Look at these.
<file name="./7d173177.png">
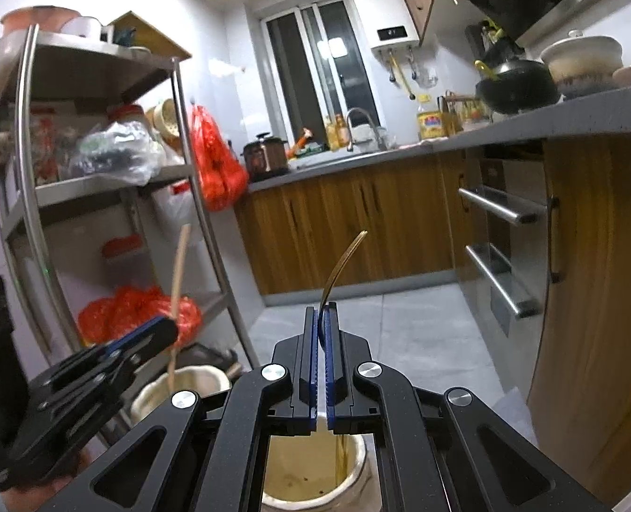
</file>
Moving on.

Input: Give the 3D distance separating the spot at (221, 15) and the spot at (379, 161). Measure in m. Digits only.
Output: 1.83
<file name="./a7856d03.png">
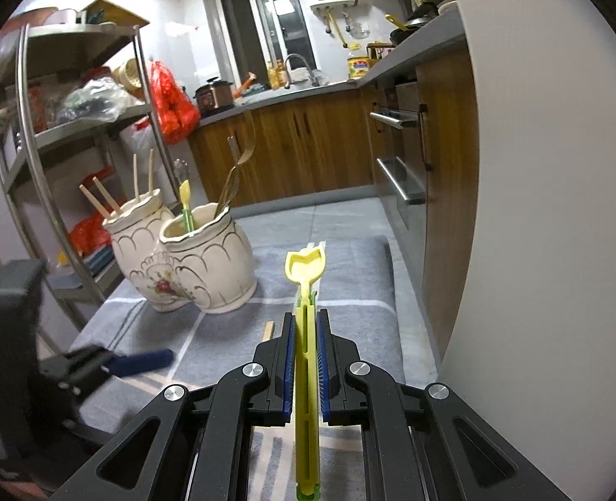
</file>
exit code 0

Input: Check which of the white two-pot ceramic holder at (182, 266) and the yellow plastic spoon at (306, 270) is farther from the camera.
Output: white two-pot ceramic holder
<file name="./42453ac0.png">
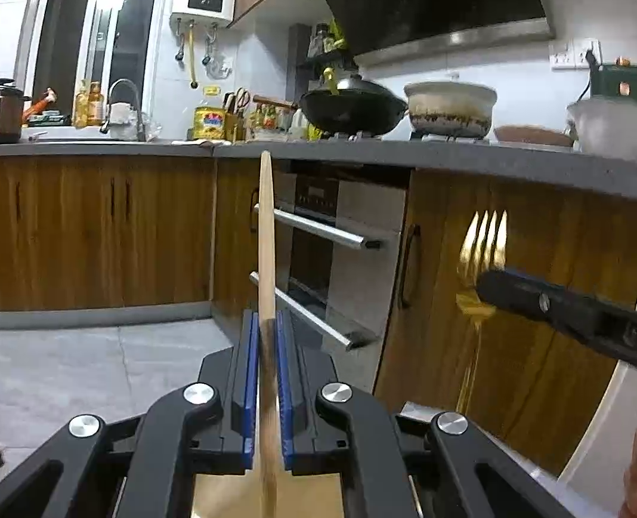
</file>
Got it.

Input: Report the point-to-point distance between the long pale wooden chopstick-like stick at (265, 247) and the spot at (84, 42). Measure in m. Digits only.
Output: 2.20
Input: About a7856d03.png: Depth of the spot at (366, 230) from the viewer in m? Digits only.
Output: 1.36
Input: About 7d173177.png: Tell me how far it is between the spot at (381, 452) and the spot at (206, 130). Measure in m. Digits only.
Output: 1.55
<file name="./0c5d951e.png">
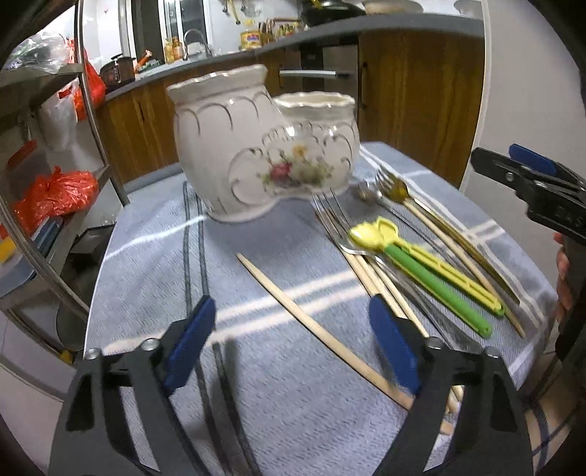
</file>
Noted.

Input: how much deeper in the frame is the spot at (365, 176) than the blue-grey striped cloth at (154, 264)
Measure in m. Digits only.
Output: 0.08
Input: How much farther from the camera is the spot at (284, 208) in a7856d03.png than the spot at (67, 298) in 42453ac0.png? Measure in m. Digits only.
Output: 0.53
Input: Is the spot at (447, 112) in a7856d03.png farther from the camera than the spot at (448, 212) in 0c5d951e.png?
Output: Yes
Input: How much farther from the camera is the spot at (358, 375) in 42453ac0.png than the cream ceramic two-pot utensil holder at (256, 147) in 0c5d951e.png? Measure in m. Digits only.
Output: 0.61
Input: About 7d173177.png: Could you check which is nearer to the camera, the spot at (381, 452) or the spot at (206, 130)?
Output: spot at (381, 452)
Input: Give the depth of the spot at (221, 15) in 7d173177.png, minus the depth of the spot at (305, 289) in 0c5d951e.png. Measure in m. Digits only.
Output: 1.48
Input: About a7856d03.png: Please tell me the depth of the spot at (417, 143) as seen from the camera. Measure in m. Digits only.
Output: 0.56
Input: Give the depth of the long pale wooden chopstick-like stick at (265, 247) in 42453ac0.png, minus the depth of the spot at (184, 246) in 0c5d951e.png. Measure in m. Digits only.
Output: -0.04
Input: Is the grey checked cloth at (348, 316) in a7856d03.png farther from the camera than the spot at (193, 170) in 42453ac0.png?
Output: No
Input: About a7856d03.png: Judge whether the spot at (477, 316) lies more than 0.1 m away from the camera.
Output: Yes
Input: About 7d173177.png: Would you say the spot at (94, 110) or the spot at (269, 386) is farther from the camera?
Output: spot at (94, 110)
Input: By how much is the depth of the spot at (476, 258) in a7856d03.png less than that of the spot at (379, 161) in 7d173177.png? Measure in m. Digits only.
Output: 1.25
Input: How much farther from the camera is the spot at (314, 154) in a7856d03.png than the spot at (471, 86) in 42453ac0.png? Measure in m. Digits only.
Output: 0.83
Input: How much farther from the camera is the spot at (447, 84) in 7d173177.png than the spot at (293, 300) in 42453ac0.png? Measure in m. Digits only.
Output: 0.51
